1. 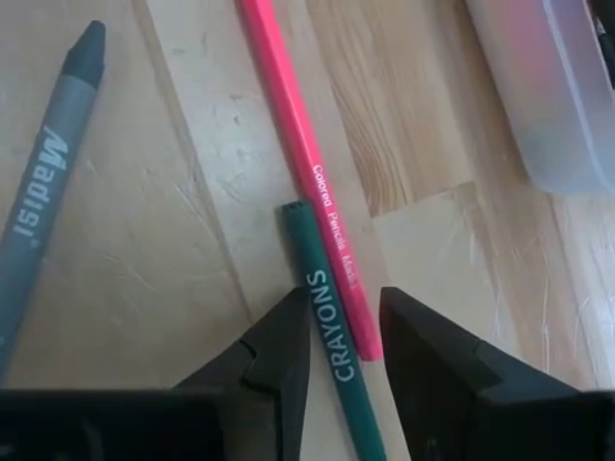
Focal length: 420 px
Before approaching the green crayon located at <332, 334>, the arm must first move 3 mm to the left and 11 mm down.
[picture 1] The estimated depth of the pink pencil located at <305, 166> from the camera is 114 mm.
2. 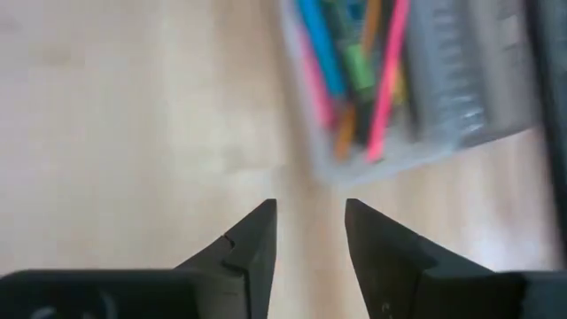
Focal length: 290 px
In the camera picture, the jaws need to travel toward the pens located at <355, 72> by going up.
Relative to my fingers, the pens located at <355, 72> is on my right.
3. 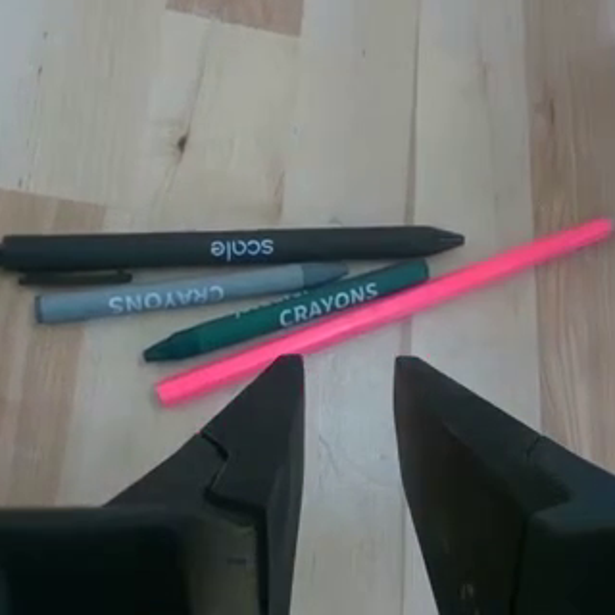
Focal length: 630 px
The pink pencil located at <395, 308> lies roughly 84 mm from the fingertips.
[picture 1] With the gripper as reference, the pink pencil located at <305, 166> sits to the left.
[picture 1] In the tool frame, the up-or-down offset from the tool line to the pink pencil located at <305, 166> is 33 mm up.
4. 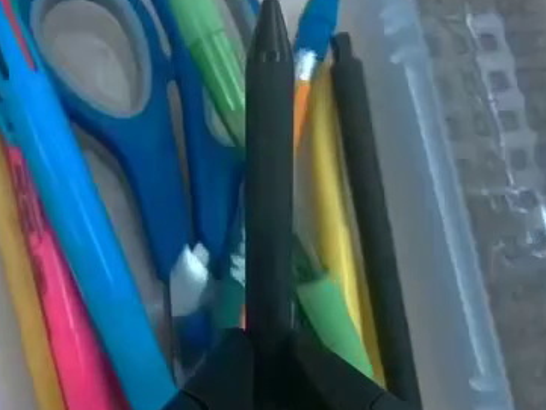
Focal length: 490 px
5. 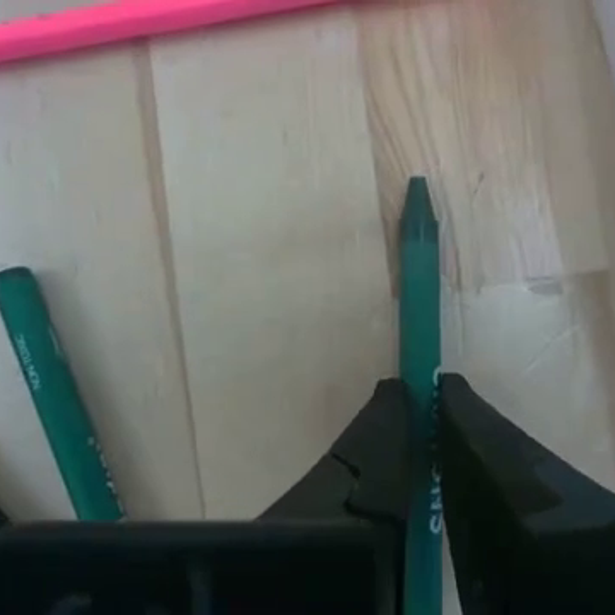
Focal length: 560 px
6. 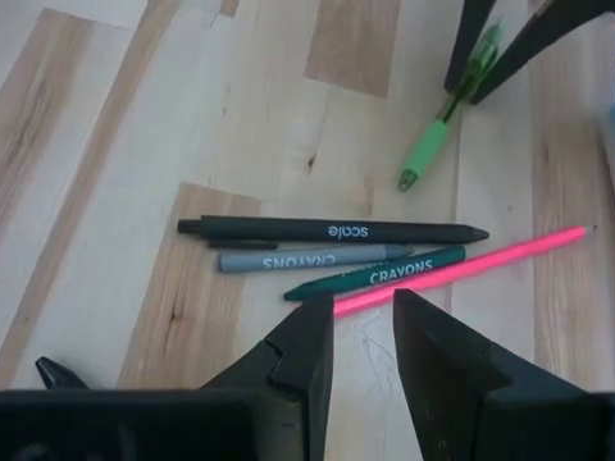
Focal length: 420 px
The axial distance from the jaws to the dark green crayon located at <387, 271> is 75 mm.
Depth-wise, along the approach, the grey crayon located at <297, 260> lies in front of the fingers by 71 mm.
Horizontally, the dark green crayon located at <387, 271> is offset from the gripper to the right.
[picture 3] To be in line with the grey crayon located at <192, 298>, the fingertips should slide 38 mm to the left.
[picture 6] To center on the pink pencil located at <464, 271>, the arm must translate right.
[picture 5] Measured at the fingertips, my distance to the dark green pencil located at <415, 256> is 33 mm.
